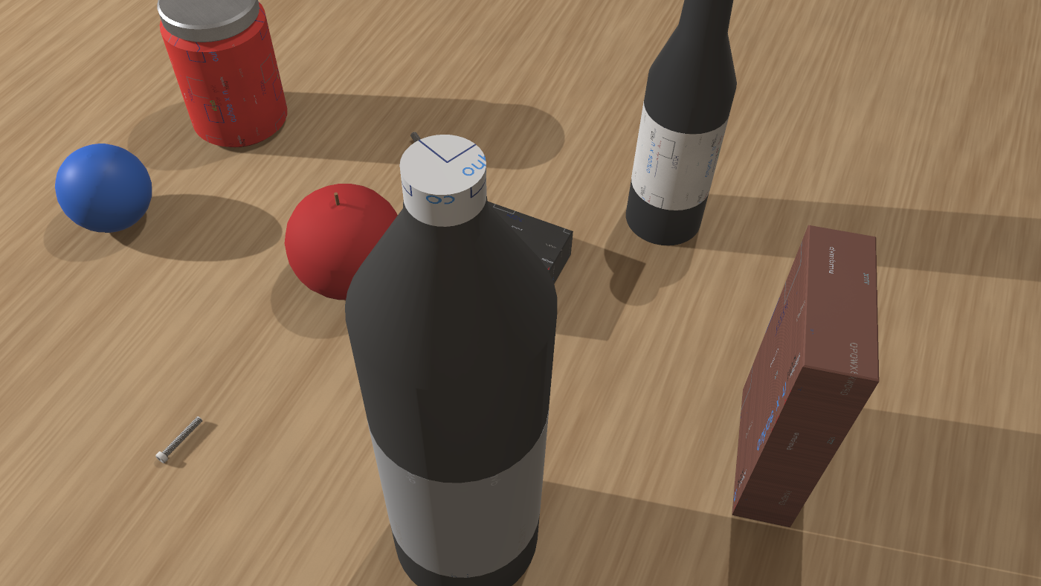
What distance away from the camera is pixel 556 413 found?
2.018 ft

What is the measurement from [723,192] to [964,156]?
218 millimetres

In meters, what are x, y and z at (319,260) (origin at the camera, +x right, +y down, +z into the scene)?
(-0.136, -0.022, 0.617)

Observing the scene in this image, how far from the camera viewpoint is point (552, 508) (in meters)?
0.573

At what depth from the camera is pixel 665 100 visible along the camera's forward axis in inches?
23.88

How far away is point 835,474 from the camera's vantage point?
59.1 centimetres

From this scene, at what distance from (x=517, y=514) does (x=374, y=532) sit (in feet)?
0.440

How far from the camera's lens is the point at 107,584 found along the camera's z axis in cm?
53.7

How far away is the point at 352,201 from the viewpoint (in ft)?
2.057

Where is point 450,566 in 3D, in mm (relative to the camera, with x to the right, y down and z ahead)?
(-37, 147, 491)

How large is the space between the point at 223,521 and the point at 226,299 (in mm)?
176

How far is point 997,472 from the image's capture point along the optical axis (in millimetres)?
594

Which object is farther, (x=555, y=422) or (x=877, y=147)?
(x=877, y=147)

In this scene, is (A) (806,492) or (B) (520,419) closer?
(B) (520,419)

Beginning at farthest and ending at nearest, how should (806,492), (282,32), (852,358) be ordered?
(282,32), (806,492), (852,358)

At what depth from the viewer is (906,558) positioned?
0.557 meters

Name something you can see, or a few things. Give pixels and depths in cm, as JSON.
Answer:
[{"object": "box", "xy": [808, 375], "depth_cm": 44.3}, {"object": "ball", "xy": [103, 188], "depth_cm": 65.9}]

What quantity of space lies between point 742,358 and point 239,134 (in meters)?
0.439
